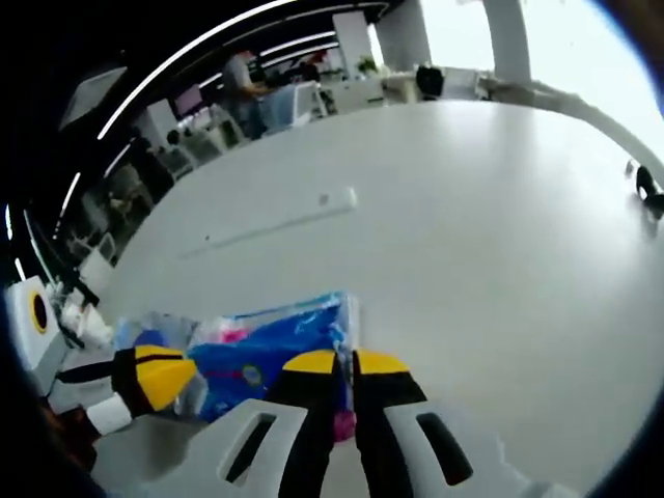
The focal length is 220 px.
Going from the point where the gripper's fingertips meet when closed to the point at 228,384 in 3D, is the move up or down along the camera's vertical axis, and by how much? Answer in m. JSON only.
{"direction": "down", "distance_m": 0.045}

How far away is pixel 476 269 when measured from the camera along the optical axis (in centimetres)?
16.8

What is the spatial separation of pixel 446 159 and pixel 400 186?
0.368 ft

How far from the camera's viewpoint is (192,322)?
18.2 cm

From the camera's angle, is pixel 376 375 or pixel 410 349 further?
pixel 410 349

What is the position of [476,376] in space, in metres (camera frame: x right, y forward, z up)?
(0.093, 0.113, -0.085)

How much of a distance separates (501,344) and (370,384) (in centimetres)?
11.7

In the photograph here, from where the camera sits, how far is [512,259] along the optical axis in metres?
0.162

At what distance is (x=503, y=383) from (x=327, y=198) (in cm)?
28.5

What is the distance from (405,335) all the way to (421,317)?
1.9 centimetres

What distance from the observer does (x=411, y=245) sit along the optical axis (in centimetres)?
20.5

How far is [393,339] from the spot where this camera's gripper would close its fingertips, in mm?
35

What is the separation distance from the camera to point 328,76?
12.554ft

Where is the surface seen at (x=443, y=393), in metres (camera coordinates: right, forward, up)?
(0.067, 0.113, -0.094)

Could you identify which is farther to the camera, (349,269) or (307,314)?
(349,269)

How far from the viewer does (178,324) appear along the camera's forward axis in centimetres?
18.7

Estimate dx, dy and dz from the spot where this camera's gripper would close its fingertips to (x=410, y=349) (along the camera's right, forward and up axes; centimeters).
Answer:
(3.7, 1.4, -1.3)

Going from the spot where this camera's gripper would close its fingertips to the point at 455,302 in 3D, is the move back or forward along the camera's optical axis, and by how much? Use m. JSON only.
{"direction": "forward", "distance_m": 0.027}

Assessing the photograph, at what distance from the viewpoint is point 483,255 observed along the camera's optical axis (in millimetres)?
175

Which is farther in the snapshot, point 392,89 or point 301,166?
point 392,89

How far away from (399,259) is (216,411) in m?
0.209

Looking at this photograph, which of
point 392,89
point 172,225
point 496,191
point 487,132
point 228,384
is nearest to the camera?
point 228,384

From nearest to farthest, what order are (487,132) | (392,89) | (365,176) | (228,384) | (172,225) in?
1. (228,384)
2. (365,176)
3. (487,132)
4. (172,225)
5. (392,89)

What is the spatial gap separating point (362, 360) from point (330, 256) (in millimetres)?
137

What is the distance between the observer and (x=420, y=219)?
225 millimetres

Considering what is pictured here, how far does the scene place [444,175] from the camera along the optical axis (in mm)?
271

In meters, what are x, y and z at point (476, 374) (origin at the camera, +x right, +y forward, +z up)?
(0.093, 0.114, -0.084)
